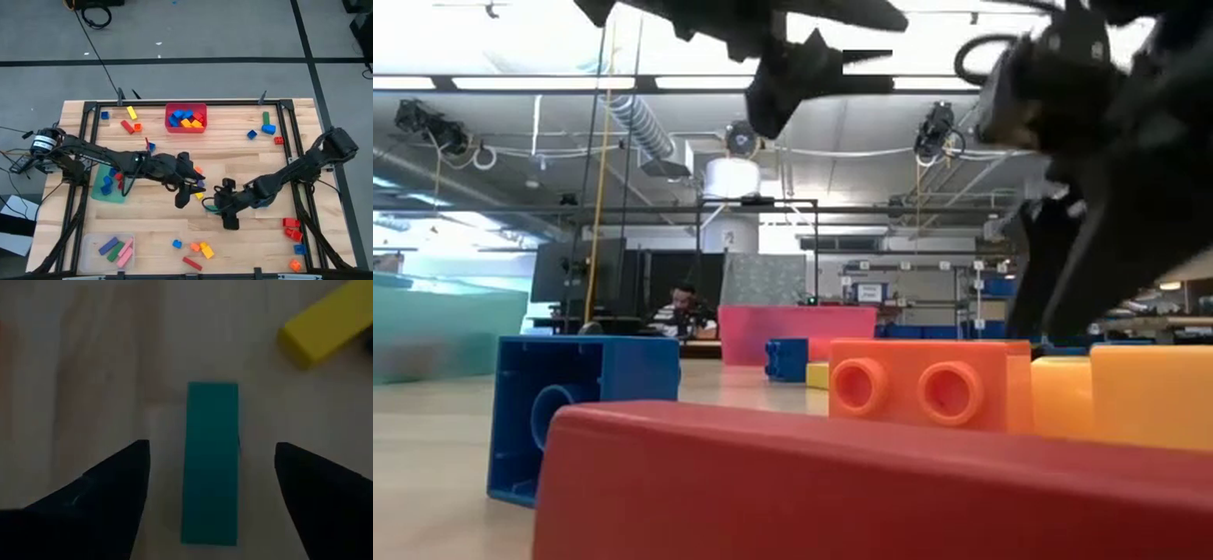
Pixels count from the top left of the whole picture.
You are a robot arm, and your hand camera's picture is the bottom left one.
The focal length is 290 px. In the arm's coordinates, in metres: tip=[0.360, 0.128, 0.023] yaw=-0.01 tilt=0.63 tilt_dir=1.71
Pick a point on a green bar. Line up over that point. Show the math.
Green bar: pixel (211, 459)
Where the gripper would land: (216, 454)
Offset right in the picture: about -0.003 m
Offset up in the picture: about -0.002 m
Picture right, in the arm's axes = (cos(yaw), sin(yaw)) = (cos(-0.01), sin(-0.01)) = (1.000, -0.010)
Picture up, in the arm's axes = (-sin(yaw), cos(yaw)) = (0.010, 1.000)
Move = offset right * picture right + offset up * picture up = -0.003 * (1.000, -0.010) + (-0.002) * (0.010, 1.000) = (-0.003, -0.002) m
Target = tip + move = (0.360, 0.128) + (-0.003, -0.002) = (0.357, 0.126) m
Distance to move = sqrt((-0.003)^2 + (-0.002)^2) = 0.004 m
Lined up before the move (within 0.02 m)? 0.004 < 0.02, so yes
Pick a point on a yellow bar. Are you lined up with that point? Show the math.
Yellow bar: pixel (349, 307)
Where the gripper would land: (216, 454)
Offset right in the picture: about 0.067 m
Offset up in the picture: about 0.072 m
Picture right, in the arm's axes = (cos(yaw), sin(yaw)) = (cos(-0.01), sin(-0.01)) = (1.000, -0.010)
Picture up, in the arm's axes = (-sin(yaw), cos(yaw)) = (0.010, 1.000)
Move = offset right * picture right + offset up * picture up = 0.067 * (1.000, -0.010) + 0.072 * (0.010, 1.000) = (0.068, 0.071) m
Target = tip + move = (0.360, 0.128) + (0.068, 0.071) = (0.428, 0.199) m
Distance to move = sqrt(0.068^2 + 0.071^2) = 0.098 m
Lined up (within 0.02 m)? 0.098 >= 0.02, so no
